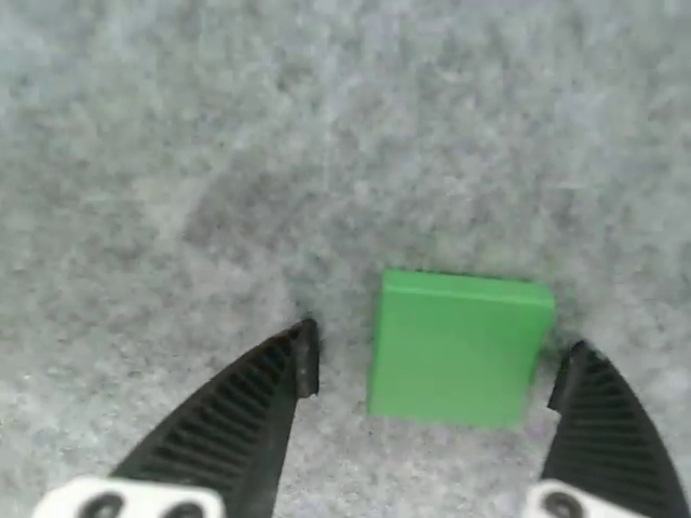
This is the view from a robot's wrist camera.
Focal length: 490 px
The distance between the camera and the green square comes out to four inches.
